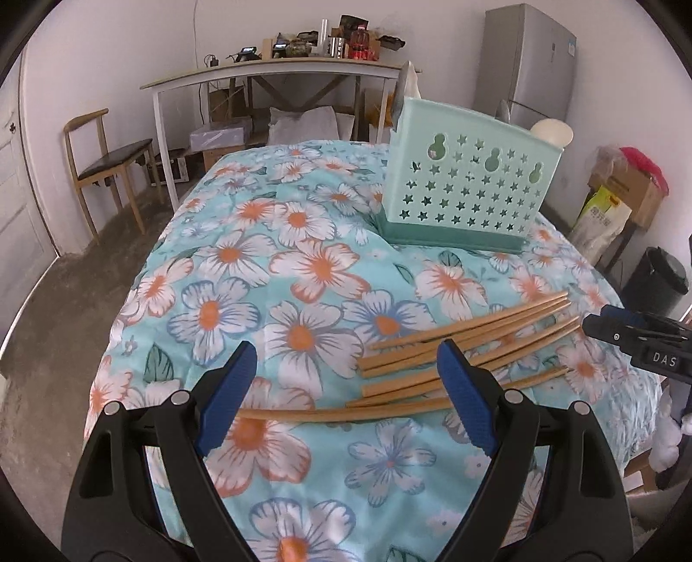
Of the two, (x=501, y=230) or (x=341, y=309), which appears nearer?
(x=341, y=309)

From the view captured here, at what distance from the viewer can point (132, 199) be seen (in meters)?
0.921

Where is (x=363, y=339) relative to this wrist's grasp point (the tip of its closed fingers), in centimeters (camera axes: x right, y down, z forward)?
(1.0, 0.6, 3.6)

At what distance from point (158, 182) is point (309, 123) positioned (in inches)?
38.85

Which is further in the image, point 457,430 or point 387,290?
point 387,290

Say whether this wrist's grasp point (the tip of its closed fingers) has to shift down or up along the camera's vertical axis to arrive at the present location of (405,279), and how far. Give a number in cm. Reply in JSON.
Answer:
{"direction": "up", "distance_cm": 3.1}

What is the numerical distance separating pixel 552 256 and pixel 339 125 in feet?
4.944

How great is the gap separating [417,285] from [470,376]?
0.129 meters

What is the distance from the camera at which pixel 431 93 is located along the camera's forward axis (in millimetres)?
1806

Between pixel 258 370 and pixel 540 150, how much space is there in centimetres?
30.8

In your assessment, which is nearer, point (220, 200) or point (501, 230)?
point (501, 230)

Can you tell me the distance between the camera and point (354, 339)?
165mm

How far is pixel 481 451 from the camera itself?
0.111 metres

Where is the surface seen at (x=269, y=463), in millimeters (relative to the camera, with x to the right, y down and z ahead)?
(-39, 94, 104)

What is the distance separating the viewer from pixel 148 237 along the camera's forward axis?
1.031m

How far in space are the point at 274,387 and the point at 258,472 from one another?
51 millimetres

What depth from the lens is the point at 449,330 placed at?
17.7cm

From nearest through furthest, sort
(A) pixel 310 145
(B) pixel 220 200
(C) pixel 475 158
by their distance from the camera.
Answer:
1. (C) pixel 475 158
2. (B) pixel 220 200
3. (A) pixel 310 145

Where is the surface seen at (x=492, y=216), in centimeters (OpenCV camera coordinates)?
(15.5, -6.2, 25.0)

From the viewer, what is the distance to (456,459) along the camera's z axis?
109mm

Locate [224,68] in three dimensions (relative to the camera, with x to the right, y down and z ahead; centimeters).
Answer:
(-49.8, -83.7, 74.2)

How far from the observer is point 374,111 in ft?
5.456

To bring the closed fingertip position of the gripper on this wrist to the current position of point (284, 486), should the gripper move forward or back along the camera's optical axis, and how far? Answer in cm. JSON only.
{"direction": "back", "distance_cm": 3.4}

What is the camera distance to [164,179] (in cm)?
143.9

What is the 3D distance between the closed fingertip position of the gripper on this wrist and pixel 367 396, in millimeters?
35

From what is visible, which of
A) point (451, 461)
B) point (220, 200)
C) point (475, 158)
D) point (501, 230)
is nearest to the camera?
point (451, 461)

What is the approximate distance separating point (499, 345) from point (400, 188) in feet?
0.519
